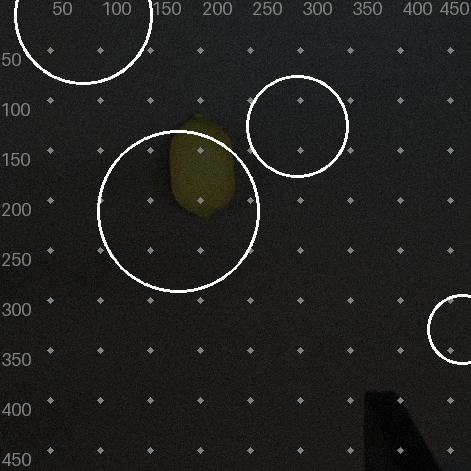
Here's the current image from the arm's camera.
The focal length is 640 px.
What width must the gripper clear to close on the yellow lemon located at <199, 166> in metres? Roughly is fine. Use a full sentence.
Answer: From the image, the width of the yellow lemon located at <199, 166> is estimated at 0.06 m.
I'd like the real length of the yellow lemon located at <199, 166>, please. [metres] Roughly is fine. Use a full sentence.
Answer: A ruler laid along the yellow lemon located at <199, 166> would read about 0.09 m.
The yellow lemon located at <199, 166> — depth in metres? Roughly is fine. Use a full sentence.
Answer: The yellow lemon located at <199, 166> appears at a camera distance of 0.55 m.
